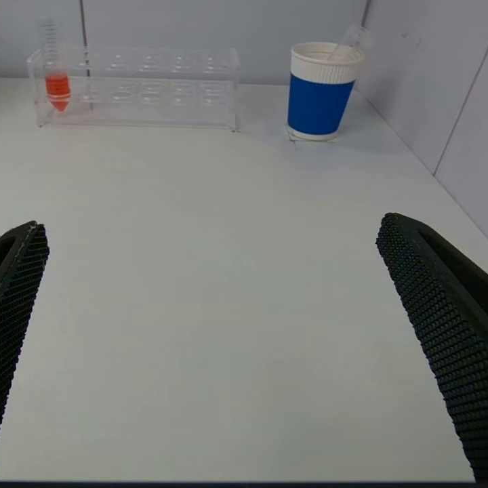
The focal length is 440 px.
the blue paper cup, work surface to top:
3.6 inches
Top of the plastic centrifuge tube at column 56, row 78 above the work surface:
2.9 inches
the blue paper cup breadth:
2.5 inches
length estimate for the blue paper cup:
4.3 inches
